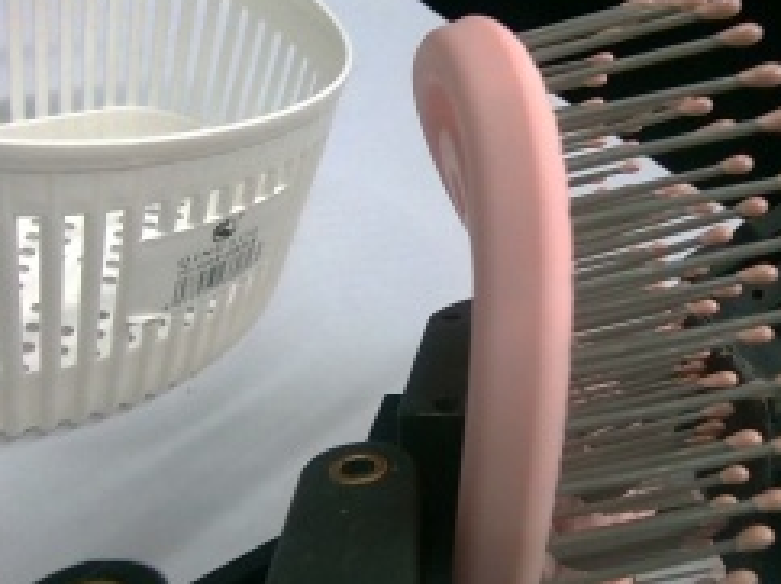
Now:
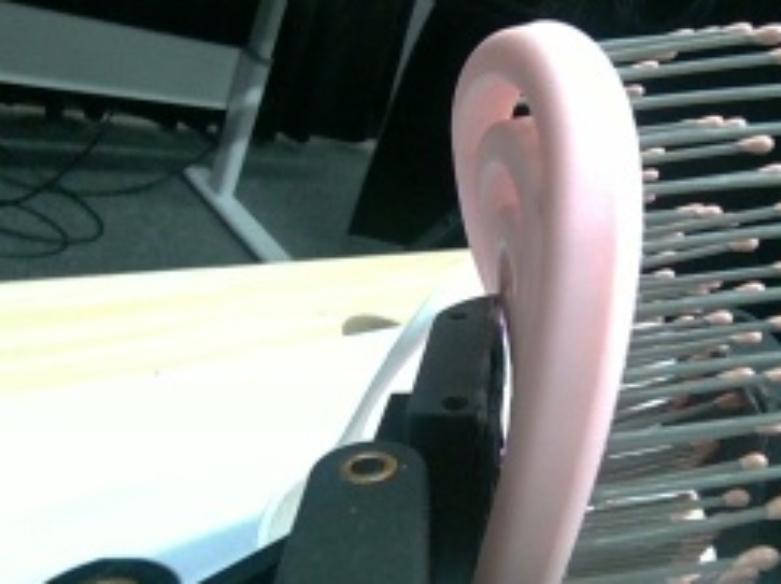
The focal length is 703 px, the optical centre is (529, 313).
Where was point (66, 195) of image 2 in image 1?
out of view
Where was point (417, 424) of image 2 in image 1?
on the gripper
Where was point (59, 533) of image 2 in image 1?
out of view
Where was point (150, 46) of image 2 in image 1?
out of view
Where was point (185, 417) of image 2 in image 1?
out of view
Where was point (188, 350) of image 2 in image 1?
out of view
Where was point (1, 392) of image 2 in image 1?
out of view
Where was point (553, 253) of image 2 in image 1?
moved
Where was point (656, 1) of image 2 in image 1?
out of view
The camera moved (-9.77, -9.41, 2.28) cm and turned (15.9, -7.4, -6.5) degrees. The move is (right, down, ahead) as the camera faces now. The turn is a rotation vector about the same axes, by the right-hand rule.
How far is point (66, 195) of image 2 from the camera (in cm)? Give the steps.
Match in image 1: out of view, so can't triangulate
Depth ≈ 152.6 cm
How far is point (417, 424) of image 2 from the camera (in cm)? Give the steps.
Match in image 1: it moves with the camera, so can't triangulate
Depth ≈ 7.8 cm
